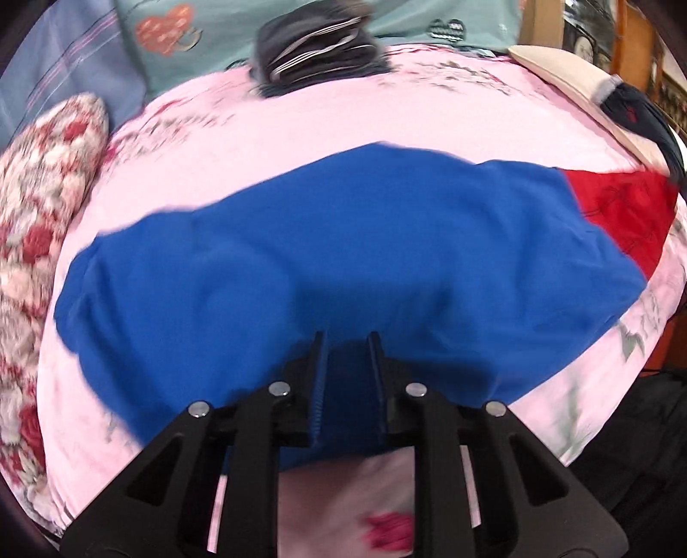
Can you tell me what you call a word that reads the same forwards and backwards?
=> A palindrome
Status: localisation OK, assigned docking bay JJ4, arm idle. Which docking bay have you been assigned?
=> JJ4
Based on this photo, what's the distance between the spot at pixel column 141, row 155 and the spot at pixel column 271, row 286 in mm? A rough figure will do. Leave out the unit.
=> 417
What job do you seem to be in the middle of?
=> Handling or folding laundry
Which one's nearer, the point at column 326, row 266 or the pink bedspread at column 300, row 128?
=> point at column 326, row 266
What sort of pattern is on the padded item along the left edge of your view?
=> Red and white flowers
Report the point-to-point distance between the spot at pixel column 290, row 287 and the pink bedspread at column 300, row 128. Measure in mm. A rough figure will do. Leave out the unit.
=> 236
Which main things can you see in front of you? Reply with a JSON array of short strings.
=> ["blue and red cloth item", "pink floral bedspread", "folded dark fabric", "floral cushion", "teal fabric with hearts", "black gripper fingers"]
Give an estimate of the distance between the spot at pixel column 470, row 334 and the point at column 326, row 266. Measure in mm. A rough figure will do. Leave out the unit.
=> 85
